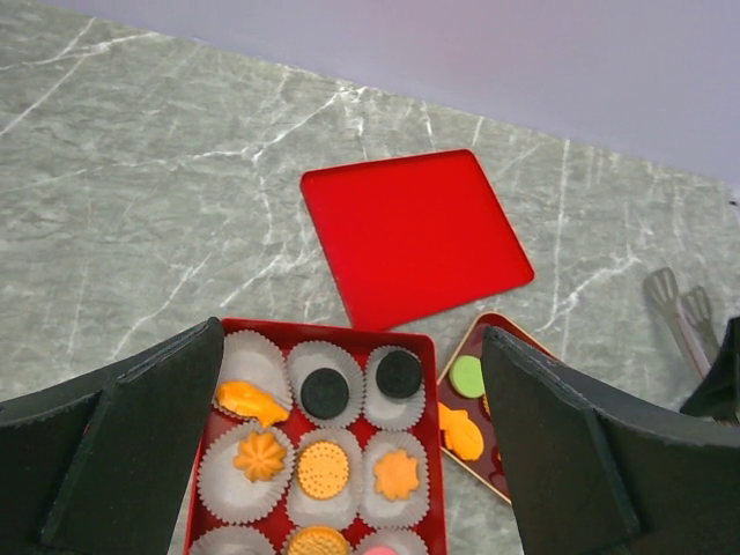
Along where the gripper points, the separation between its tips and the dark red tray @ (x=286, y=334) is 14.2 centimeters.
Straight-line range from the fingertips to the bare paper cup @ (x=235, y=500): 29.2 centimeters.
The left-right offset of the dark red tray @ (x=286, y=334) with respect to the end effector is 7.1 centimeters left.
